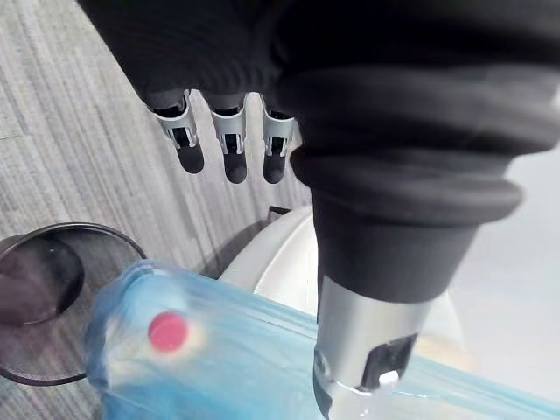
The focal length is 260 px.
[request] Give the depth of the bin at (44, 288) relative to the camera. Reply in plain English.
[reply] Approximately 51.1cm.
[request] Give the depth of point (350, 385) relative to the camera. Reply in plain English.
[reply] Approximately 8.9cm.
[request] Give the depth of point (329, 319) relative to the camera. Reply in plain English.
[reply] Approximately 7.6cm.
